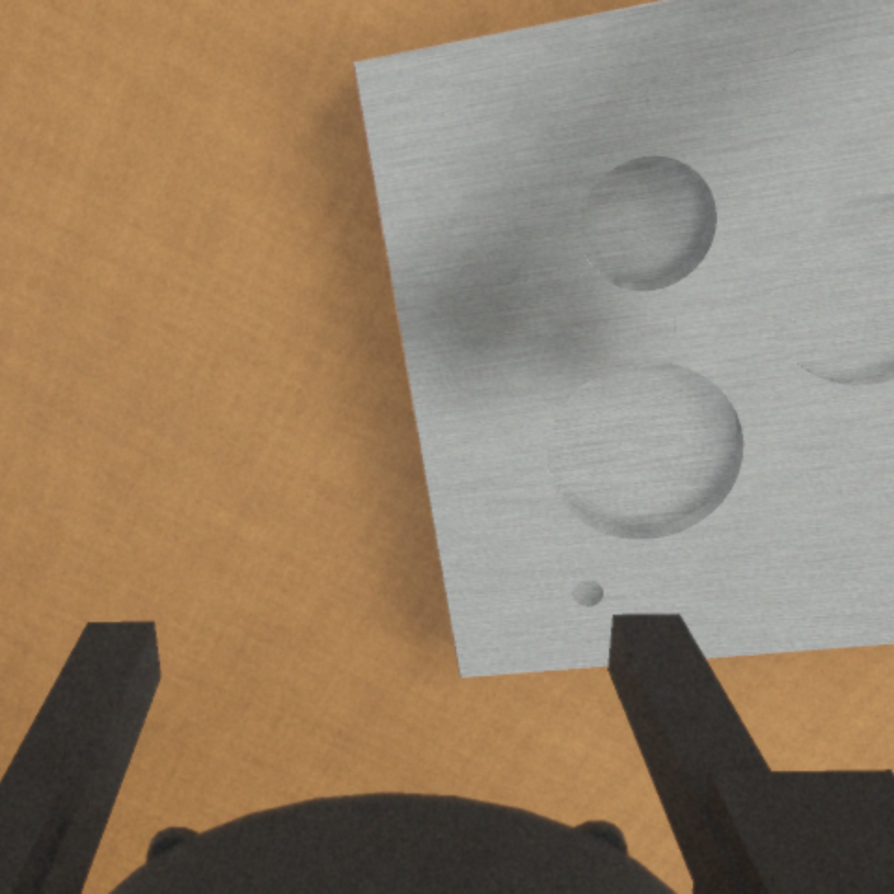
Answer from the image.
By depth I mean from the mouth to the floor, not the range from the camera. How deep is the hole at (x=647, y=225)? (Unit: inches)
0.4 in
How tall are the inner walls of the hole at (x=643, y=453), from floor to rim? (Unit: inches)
0.2 in
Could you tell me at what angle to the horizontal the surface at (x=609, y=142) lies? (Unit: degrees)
0°
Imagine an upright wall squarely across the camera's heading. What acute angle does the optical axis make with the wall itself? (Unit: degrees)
21°
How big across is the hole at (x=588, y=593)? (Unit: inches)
0.3 in
